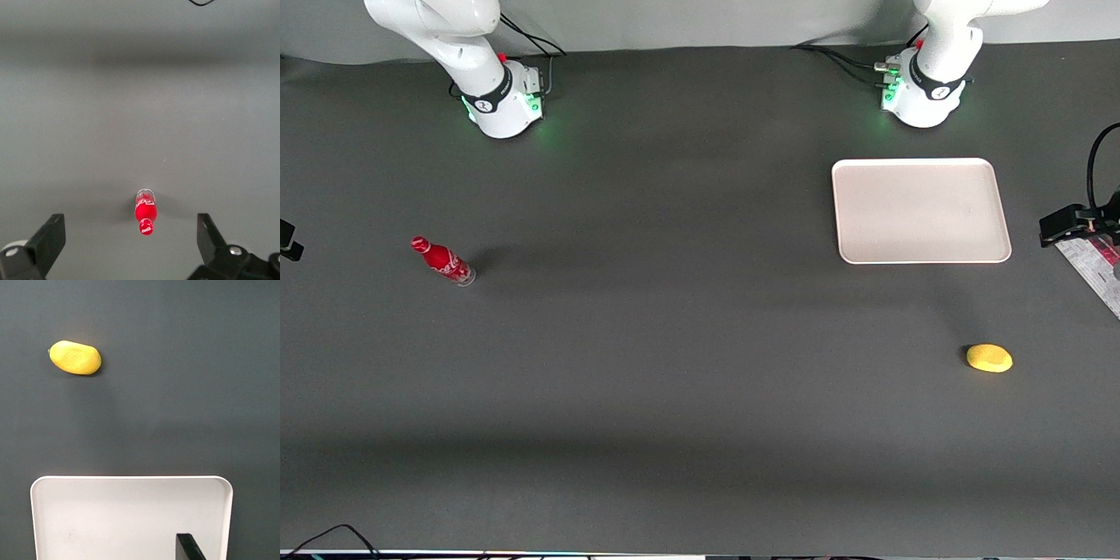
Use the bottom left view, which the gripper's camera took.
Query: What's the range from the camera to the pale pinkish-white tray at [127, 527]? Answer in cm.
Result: approx. 59.1 cm
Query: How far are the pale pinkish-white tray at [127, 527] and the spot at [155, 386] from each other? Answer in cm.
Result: approx. 27.5 cm
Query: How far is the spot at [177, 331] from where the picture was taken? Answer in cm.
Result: approx. 52.3 cm
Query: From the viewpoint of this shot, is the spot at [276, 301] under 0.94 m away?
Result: yes
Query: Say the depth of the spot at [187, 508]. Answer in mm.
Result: approx. 590 mm
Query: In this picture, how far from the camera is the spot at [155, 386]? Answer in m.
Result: approx. 0.540 m
